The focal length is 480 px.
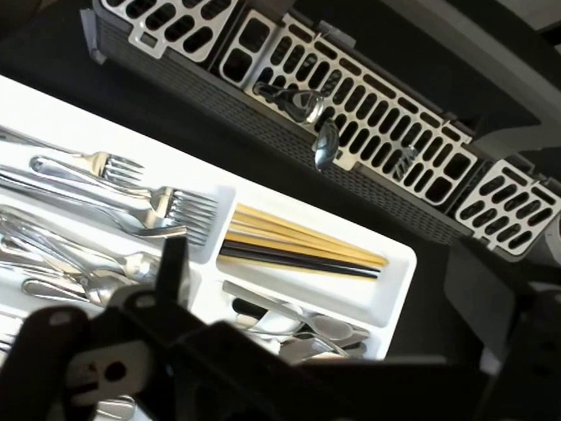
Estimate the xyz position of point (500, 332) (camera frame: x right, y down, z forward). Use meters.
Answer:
(0.059, 0.033, 0.137)

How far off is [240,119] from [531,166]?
26.8cm

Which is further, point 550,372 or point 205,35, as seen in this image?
point 205,35

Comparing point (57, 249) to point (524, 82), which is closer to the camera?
point (524, 82)

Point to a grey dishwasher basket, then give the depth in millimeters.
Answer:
(366, 123), 413 millimeters

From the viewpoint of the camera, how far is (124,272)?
0.470 meters

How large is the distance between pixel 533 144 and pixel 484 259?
12.14 inches

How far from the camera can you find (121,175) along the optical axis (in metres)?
0.465

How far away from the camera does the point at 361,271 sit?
0.570 metres

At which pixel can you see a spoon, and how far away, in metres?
(326, 145), 0.374 metres

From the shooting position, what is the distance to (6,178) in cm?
42.8

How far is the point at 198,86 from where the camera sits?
40.2cm

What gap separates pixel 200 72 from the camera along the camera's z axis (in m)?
0.370

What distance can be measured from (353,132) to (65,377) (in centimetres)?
35.7

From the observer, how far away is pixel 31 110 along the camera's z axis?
16.62 inches

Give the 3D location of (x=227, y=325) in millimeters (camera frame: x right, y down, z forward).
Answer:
(-11, 24, 99)

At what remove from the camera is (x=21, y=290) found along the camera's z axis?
443mm

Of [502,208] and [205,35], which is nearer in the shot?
[205,35]

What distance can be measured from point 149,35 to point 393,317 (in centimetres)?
38.7

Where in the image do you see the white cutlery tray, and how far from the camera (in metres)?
[26, 116], 0.428 metres
